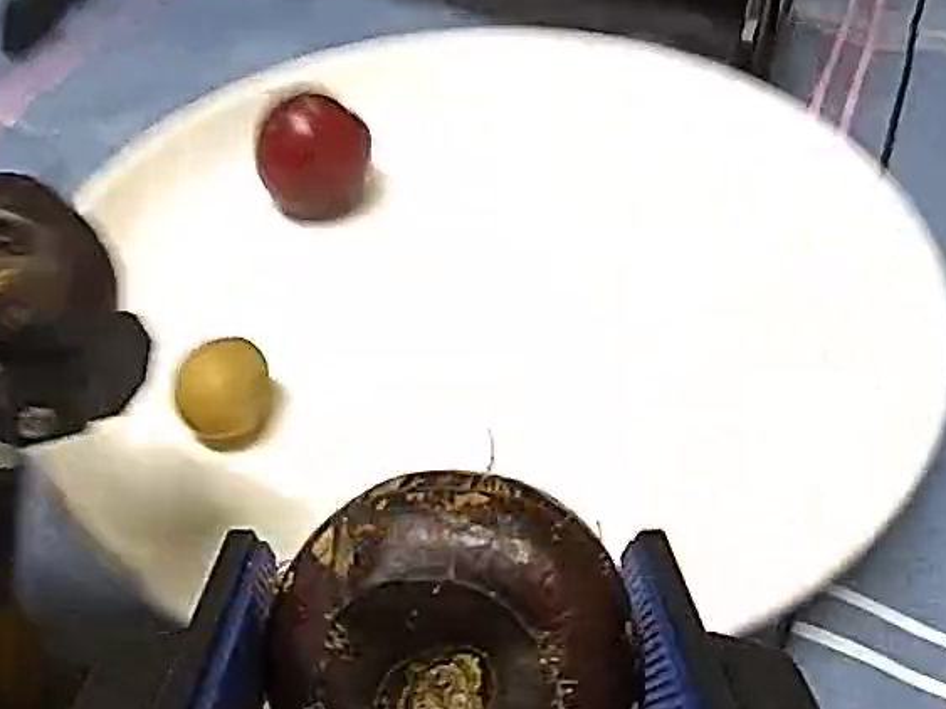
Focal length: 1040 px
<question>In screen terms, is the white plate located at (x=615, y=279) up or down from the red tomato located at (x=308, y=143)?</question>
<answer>down</answer>
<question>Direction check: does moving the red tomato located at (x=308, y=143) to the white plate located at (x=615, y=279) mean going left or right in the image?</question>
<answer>right</answer>
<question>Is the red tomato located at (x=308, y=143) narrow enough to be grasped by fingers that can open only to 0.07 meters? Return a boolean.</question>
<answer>True</answer>
